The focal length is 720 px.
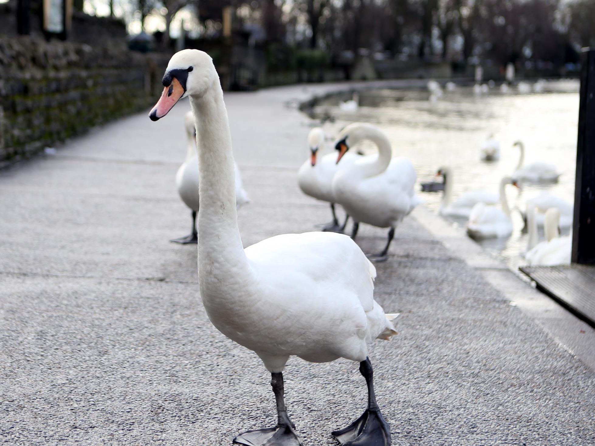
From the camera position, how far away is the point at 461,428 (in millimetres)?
2963

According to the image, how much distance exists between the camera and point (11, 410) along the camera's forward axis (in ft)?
9.85

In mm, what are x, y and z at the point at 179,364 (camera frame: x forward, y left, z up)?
(3535, 582, -700)

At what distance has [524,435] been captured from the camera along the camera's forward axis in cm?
292

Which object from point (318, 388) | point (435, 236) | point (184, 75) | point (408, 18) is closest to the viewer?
point (184, 75)

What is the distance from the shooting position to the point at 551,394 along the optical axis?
3295mm

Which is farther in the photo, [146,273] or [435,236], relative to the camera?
[435,236]

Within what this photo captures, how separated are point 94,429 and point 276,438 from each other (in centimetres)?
74

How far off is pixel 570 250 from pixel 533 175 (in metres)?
6.03

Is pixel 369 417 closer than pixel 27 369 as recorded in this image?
Yes

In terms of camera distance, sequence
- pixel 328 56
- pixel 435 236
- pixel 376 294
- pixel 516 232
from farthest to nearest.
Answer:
pixel 328 56 → pixel 516 232 → pixel 435 236 → pixel 376 294

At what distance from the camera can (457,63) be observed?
7050 centimetres

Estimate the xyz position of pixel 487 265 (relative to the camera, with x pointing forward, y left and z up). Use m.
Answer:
(5.61, -1.49, -0.33)

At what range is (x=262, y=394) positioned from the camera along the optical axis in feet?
10.7

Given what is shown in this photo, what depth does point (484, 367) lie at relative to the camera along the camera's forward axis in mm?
3600

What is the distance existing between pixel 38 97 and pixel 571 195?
318 inches

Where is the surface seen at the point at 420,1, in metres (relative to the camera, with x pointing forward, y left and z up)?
(72.31, -12.45, 22.34)

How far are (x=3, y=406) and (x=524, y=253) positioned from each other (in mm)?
5830

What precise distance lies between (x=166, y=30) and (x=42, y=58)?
31.2m

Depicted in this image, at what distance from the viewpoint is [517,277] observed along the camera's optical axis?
5.29 meters

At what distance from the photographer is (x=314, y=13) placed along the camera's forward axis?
57.6 meters

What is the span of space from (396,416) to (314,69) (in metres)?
49.8

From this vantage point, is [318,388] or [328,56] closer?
[318,388]
